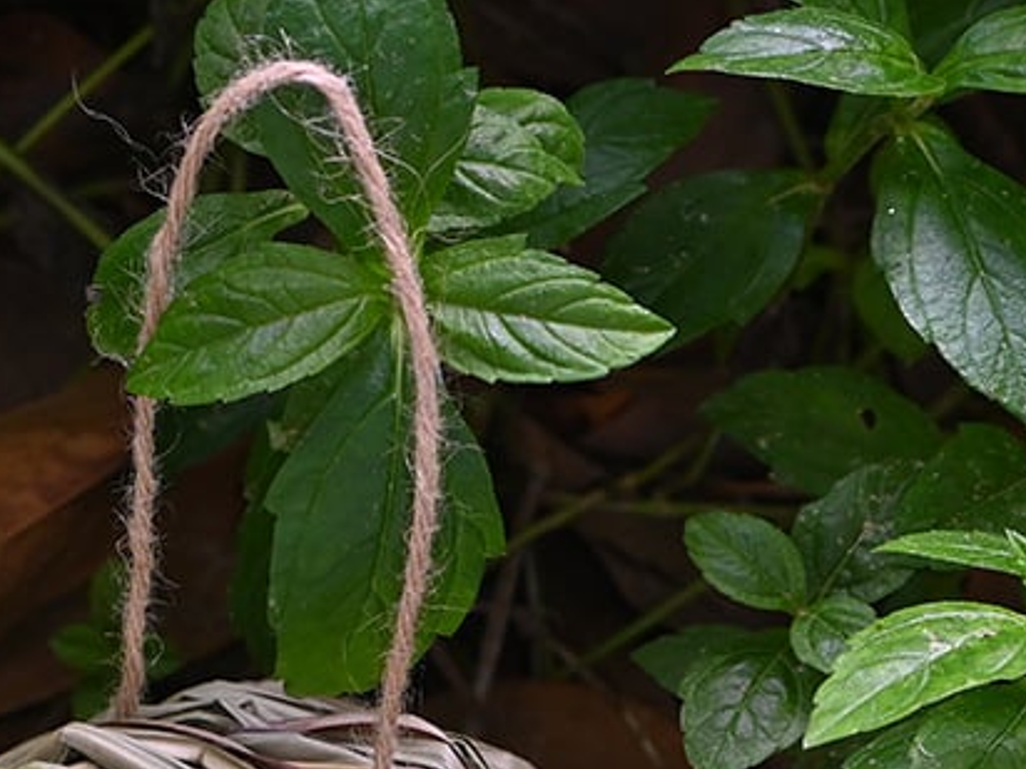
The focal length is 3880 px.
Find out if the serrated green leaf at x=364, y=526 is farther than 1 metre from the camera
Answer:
no
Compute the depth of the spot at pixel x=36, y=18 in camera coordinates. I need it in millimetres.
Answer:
676
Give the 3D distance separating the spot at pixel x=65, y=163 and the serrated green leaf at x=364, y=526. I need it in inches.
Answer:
6.6
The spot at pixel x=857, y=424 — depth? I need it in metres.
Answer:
0.579
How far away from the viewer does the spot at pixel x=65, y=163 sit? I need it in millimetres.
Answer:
670
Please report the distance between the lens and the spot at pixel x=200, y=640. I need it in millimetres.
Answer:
628
